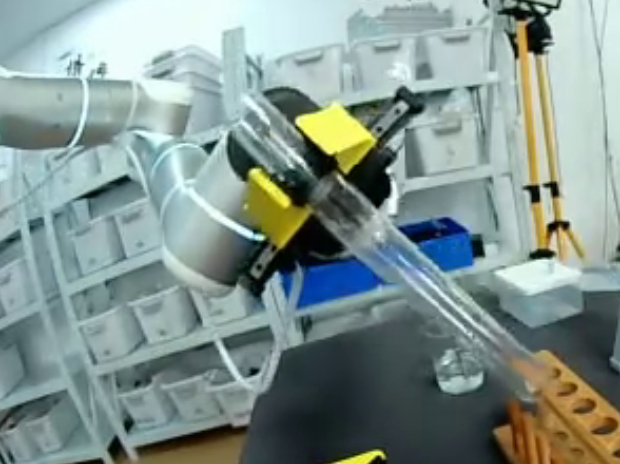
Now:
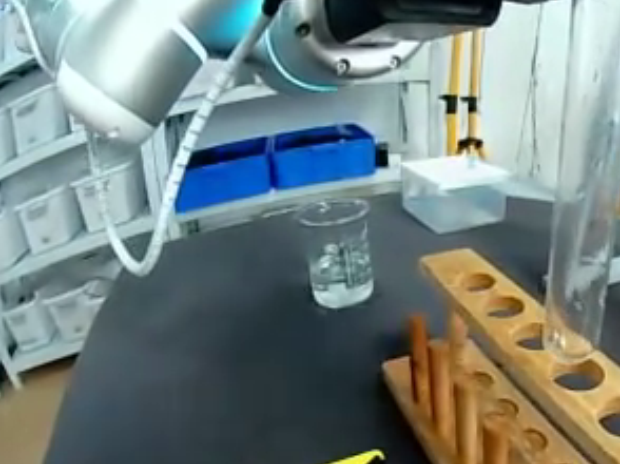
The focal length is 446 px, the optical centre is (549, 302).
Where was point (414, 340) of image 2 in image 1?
[513, 411]
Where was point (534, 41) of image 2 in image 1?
[603, 118]
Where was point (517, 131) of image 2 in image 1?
[601, 207]
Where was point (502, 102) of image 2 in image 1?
[582, 181]
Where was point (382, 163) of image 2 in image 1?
[479, 253]
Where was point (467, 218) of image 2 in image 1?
[553, 312]
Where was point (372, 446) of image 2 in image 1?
out of view
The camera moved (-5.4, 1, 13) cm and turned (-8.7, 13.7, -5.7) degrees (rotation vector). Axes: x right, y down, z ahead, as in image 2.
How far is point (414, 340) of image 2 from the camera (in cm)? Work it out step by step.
Same point in image 1: (513, 411)
Lens distortion: small
With the camera's turn undone = (513, 411) rotated by (8.7, -13.7, 5.7) degrees = (396, 335)
Parallax in x = 396 - 414 = -18 px
Pixels from centre = 396 - 549 = -153 px
Depth = (focal length * move right - pixels from centre * move ahead) / parallax = (446 * (-5.4) - (-153) * 13) / (-18) = (-2408.4 - (-1989)) / (-18) = -419.4 / (-18) = 23.3 cm
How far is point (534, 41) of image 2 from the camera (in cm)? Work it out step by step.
Same point in image 1: (603, 118)
Lens distortion: too large to triangulate
Depth by eye ~ 233.1 cm
